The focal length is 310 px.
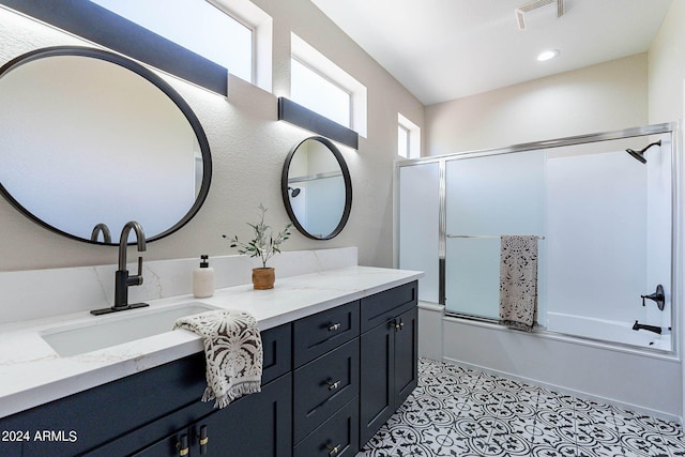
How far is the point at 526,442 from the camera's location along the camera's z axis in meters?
1.71

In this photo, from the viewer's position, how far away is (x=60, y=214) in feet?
3.50

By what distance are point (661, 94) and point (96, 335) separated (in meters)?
3.72

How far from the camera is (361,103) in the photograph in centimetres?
272

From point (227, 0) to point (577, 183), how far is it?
3349 mm

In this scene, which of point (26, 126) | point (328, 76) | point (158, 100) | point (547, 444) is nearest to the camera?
point (26, 126)

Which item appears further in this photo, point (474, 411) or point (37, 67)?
point (474, 411)

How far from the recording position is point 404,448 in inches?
65.6

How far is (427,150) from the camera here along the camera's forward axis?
12.7 ft

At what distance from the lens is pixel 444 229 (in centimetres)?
294

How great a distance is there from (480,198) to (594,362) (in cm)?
145

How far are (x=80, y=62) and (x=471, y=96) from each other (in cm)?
354

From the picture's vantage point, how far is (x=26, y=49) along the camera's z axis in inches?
39.9

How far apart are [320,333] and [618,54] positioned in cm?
348

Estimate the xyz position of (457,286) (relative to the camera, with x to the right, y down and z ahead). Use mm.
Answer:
(1050, 528, 2852)

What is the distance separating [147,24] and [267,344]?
148 cm

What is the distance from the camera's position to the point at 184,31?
1554 millimetres

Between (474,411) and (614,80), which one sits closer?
(474,411)

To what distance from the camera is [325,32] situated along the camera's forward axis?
7.34ft

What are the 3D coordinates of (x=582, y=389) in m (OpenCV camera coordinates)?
(1.70, 1.14, 2.21)

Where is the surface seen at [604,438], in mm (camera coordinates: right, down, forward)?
(1478, 1184, 1764)

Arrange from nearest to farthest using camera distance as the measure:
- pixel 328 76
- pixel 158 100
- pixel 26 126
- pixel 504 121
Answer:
pixel 26 126
pixel 158 100
pixel 328 76
pixel 504 121
